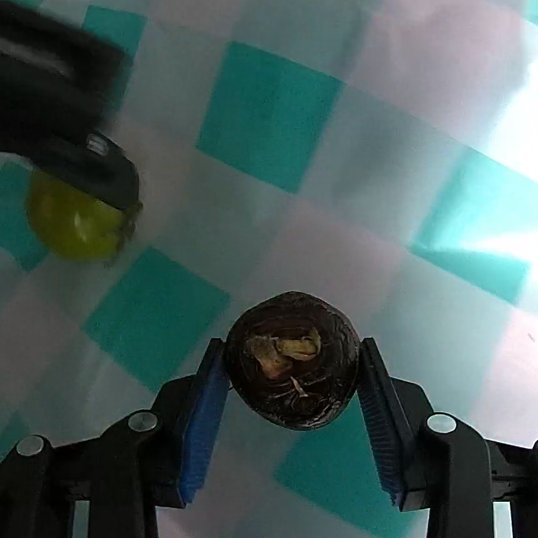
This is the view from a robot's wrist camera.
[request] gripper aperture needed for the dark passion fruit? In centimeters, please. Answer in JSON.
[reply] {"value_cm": 4}
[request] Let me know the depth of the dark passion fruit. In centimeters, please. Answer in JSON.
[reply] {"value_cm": 10}
